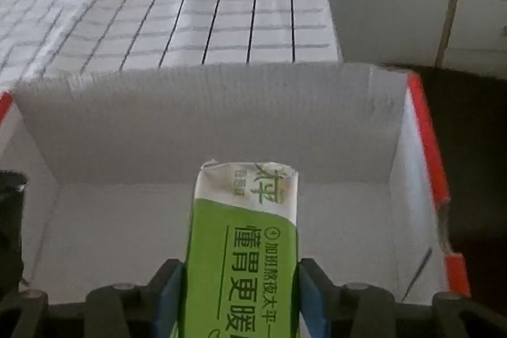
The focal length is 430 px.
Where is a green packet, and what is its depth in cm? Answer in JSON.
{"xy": [238, 302], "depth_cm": 12.5}
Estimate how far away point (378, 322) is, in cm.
7.6
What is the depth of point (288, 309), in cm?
12.4
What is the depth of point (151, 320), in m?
0.092
